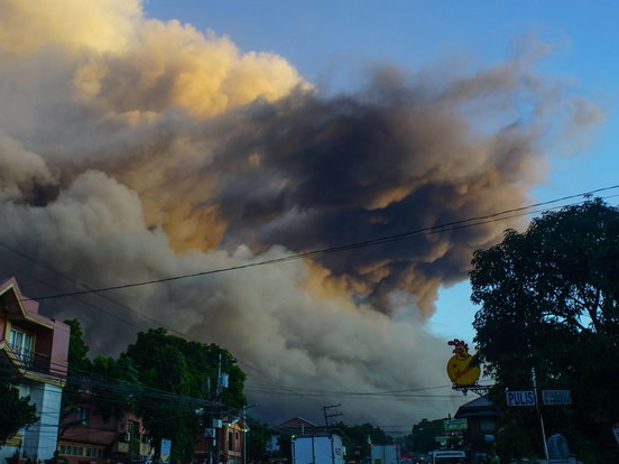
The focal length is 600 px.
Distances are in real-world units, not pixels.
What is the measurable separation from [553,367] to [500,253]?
763 cm

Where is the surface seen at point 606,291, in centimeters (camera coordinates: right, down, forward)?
(1482, 302, 3178)

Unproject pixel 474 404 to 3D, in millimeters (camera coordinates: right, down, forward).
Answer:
(19316, 20314, 72856)

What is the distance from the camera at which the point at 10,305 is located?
115 feet

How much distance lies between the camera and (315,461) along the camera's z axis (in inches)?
1664

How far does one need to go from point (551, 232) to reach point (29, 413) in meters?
29.9

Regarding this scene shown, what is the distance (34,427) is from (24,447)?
128 cm

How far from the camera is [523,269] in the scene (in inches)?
1458

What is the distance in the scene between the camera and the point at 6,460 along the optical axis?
32.8 metres

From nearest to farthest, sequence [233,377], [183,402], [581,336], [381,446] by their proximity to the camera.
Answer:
[581,336] → [183,402] → [381,446] → [233,377]

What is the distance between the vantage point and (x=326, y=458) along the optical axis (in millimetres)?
42213

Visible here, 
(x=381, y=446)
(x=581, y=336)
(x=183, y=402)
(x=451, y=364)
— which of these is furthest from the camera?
(x=381, y=446)

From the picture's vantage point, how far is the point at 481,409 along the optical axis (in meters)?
70.7

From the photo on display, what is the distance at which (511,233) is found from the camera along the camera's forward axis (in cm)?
3841

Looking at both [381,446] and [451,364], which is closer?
[451,364]

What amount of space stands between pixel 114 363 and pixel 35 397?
14103mm

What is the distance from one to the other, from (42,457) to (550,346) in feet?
101

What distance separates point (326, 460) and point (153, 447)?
20.0m

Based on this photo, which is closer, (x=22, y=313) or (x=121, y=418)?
(x=22, y=313)

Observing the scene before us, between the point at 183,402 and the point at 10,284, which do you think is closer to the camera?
the point at 10,284

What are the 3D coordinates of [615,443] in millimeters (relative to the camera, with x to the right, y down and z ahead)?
(16506, 11511, 34399)

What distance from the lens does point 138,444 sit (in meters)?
52.8

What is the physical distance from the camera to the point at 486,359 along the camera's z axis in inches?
1516
